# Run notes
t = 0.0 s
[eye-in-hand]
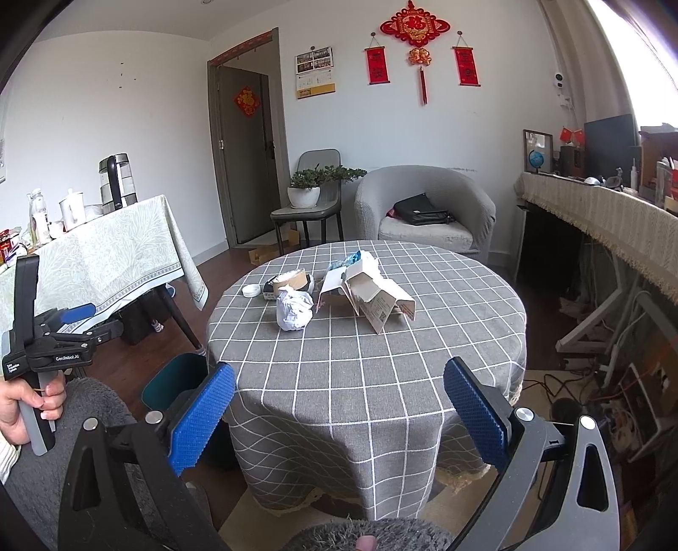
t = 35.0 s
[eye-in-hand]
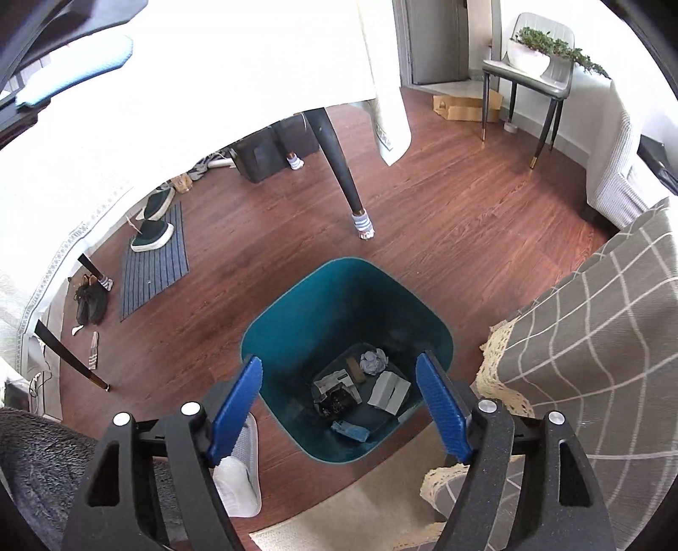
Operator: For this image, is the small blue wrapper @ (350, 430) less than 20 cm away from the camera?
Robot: No.
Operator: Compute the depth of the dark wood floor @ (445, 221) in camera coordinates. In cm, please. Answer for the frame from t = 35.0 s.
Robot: 75.2 cm.
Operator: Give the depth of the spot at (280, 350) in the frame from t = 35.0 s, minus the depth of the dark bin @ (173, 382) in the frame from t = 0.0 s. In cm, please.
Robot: -19.5 cm.
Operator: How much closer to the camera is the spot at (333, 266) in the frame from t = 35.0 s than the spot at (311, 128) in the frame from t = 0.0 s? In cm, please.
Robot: 134.5 cm.
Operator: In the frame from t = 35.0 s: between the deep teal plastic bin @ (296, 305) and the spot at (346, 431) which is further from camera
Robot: The spot at (346, 431).
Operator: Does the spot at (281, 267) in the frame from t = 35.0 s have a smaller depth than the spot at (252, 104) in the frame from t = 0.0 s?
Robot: Yes.
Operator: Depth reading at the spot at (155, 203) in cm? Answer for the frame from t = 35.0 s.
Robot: 107.6 cm.
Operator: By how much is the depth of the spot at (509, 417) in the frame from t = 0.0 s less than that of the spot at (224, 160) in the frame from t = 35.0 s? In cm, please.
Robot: 114.1 cm.
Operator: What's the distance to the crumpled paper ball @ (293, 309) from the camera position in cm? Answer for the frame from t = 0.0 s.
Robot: 29.6 cm.
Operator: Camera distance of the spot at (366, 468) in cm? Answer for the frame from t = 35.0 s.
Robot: 43.4 cm.
